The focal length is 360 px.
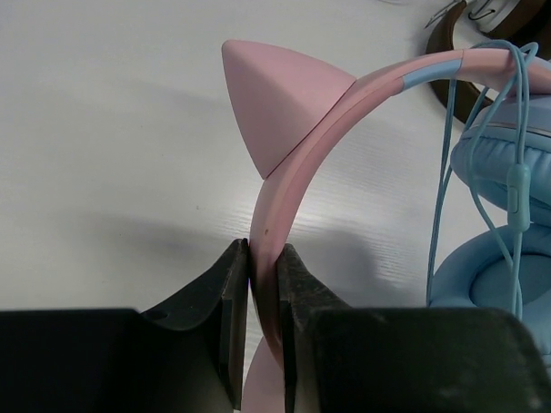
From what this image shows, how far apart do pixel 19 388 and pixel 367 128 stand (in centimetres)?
30.1

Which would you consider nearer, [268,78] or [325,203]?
[268,78]

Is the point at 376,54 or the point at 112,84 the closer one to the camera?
the point at 112,84

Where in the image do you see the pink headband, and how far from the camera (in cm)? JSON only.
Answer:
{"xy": [303, 123], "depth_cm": 13.2}

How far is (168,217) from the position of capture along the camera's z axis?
0.233 metres

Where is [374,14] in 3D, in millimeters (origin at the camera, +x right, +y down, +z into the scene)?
(99, -193, 355)

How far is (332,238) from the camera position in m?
0.258

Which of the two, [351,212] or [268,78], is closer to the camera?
[268,78]

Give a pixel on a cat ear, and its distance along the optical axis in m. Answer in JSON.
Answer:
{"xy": [276, 101], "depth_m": 0.139}

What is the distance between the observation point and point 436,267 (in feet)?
0.886

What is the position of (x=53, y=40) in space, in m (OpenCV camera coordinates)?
(-0.160, -0.120, 0.256)

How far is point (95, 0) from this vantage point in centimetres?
27.7

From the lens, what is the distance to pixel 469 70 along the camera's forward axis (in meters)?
0.129

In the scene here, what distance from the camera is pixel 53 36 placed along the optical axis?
257 millimetres

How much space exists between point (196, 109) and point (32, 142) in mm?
109

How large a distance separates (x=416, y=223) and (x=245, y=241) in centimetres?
18.3

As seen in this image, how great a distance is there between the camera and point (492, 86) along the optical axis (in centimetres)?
13.6

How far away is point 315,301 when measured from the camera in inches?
3.32

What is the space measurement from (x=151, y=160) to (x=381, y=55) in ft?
0.772
